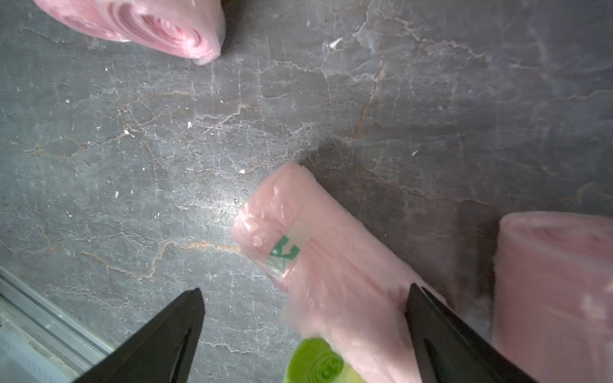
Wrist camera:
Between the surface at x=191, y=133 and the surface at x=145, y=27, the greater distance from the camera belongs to the surface at x=191, y=133.
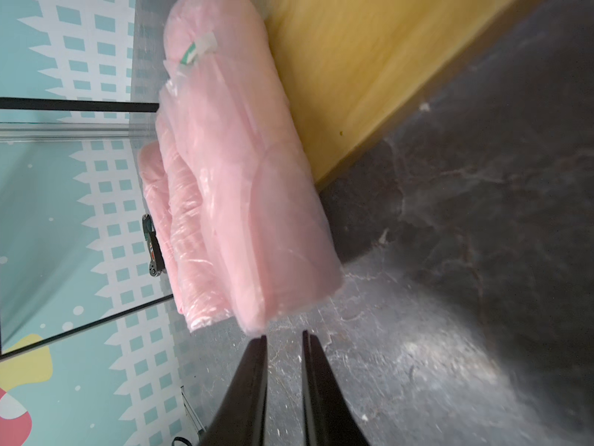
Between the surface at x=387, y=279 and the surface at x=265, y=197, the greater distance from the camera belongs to the surface at x=387, y=279.
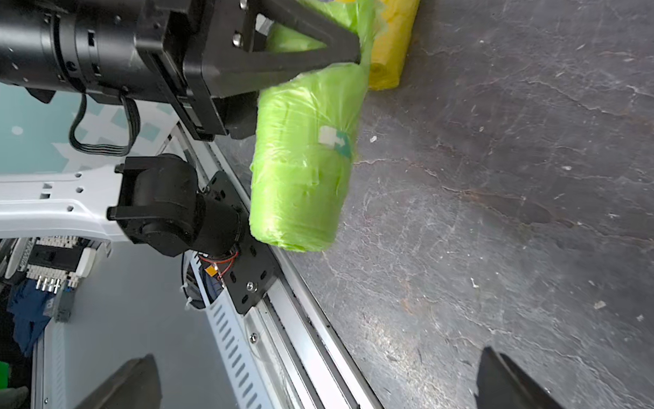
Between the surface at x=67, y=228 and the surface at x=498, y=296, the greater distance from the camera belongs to the surface at x=67, y=228.
